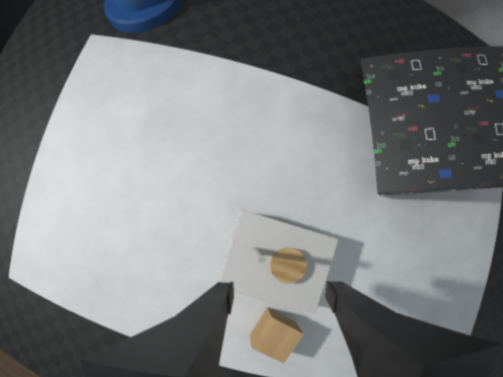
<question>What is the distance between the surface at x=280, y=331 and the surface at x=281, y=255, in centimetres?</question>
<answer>roughly 6.6 cm</answer>
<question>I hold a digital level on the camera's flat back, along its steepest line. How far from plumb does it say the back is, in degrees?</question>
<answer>roughly 82 degrees</answer>
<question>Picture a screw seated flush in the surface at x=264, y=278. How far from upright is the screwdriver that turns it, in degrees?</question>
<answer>roughly 0 degrees</answer>
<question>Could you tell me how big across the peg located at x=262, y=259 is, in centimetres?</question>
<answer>roughly 0.5 cm</answer>
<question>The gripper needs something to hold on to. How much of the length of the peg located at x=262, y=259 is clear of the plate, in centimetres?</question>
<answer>roughly 6.2 cm</answer>
